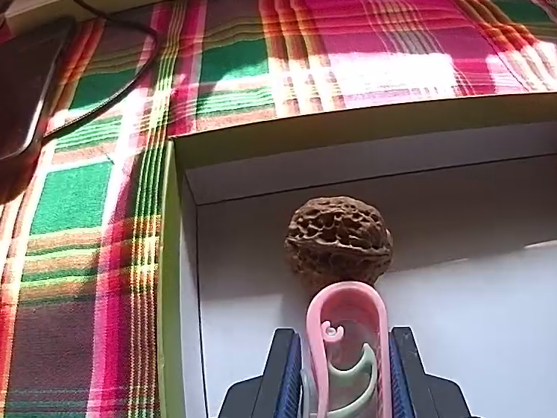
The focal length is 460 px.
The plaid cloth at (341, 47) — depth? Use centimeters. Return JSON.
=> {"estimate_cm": 23}
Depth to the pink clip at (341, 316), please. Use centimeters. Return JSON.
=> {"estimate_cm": 13}
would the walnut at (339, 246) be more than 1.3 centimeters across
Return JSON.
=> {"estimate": true}
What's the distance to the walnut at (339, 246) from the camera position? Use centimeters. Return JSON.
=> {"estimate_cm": 13}
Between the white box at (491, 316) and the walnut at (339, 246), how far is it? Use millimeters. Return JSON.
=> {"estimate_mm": 56}
